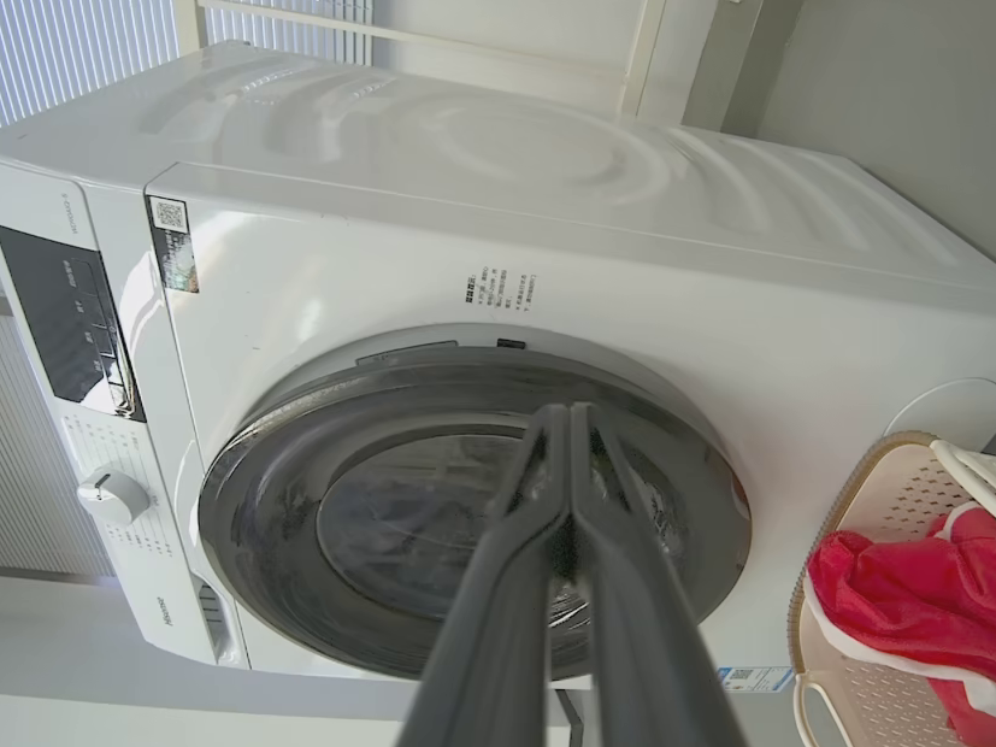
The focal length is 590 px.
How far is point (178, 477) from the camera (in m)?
0.54
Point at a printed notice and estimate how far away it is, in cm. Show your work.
Location: (500, 287)
Edge pixels: (465, 283), (535, 292)
Size in the image = √((535 - 465)² + (292 - 283)²) = 71 px
Real size ≈ 4.9 cm
Depth = focal length × real size / size in the image = 590 × 4.9 / 71 = 40.7 cm
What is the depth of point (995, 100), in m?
0.62
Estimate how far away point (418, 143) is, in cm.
53.4
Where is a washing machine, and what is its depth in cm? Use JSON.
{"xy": [340, 259], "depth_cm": 40.9}
